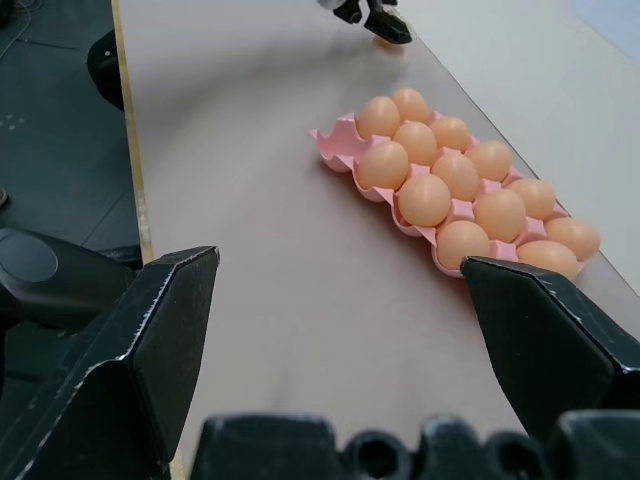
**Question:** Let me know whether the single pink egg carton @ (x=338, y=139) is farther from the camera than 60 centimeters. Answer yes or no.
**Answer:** no

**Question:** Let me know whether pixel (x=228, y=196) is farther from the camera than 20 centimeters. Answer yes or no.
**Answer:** yes

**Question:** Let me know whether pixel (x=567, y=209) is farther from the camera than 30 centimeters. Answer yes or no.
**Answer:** yes

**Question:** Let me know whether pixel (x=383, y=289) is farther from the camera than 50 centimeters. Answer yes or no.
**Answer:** no

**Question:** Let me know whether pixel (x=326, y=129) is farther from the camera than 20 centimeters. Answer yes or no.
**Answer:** yes

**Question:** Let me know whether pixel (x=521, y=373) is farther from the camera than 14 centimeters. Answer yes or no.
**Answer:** no

